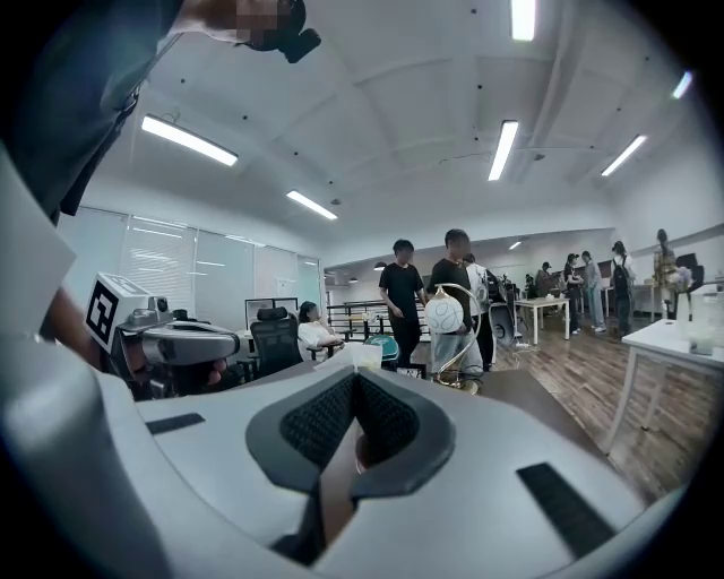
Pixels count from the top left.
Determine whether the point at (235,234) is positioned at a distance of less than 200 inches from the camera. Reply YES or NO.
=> YES
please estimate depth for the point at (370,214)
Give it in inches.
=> 173.1
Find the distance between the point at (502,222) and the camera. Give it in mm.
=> 2939
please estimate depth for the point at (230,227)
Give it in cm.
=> 261.2
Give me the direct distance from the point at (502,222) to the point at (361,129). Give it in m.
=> 3.344
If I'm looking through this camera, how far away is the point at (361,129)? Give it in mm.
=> 2172
